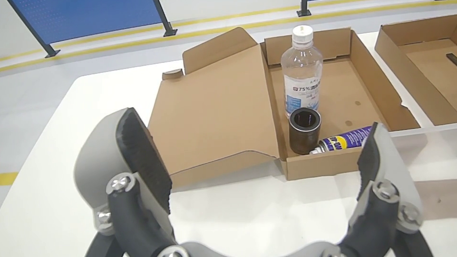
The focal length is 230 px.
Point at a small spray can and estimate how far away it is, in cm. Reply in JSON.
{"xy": [344, 143], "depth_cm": 35.5}
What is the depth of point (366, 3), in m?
2.33
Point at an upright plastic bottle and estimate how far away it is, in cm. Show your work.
Position in the image: (301, 74)
Edge pixels: (282, 72), (322, 68)
Size in the image = sqrt((322 - 282)^2 + (72 - 68)^2) = 40 px
True size: about 6.2 cm
Distance = focal length * true size / size in the image = 230 * 6.2 / 40 = 35.6 cm
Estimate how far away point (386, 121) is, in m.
0.42
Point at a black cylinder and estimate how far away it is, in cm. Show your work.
Position in the image: (304, 130)
Edge pixels: (288, 131), (319, 131)
Size in the image = 319 - 288 = 31 px
True size: about 4.7 cm
Distance = focal length * true size / size in the image = 230 * 4.7 / 31 = 34.9 cm
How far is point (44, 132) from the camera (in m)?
0.52
